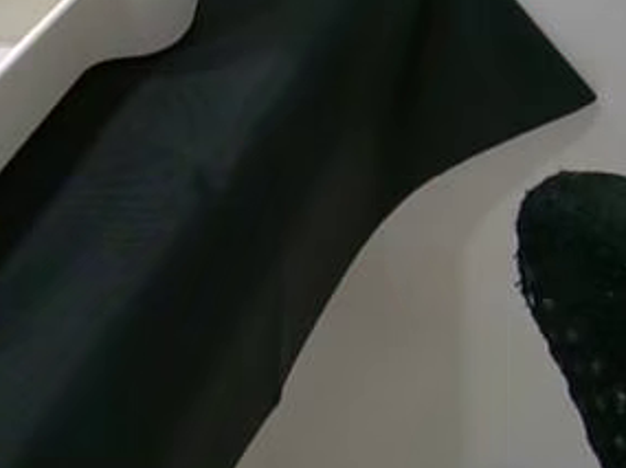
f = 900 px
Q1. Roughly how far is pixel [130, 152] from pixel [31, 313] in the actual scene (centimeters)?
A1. 6.0 cm

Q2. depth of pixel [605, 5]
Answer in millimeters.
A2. 389 mm

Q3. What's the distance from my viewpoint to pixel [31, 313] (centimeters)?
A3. 20.5 cm

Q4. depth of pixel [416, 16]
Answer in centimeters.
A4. 38.2 cm

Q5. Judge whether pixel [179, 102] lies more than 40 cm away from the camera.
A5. no

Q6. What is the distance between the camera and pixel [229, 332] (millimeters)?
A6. 260 mm

